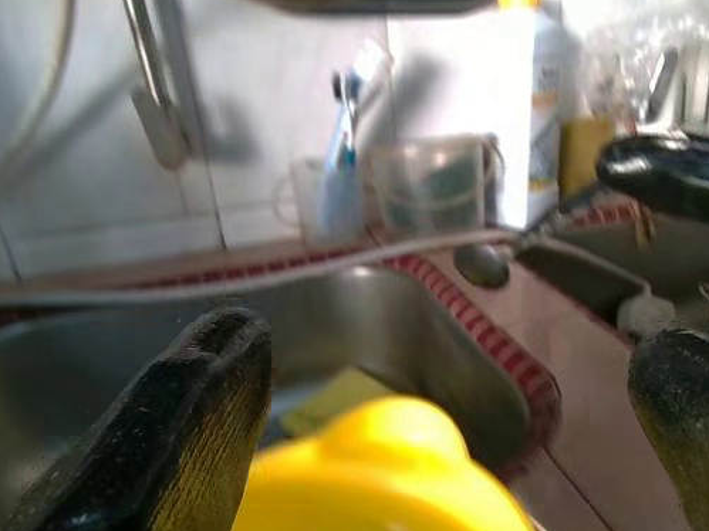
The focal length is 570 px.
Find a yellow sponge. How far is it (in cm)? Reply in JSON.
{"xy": [353, 388], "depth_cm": 56.2}
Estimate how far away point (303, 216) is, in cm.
56.2
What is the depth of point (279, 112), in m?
0.569
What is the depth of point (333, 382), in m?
0.572
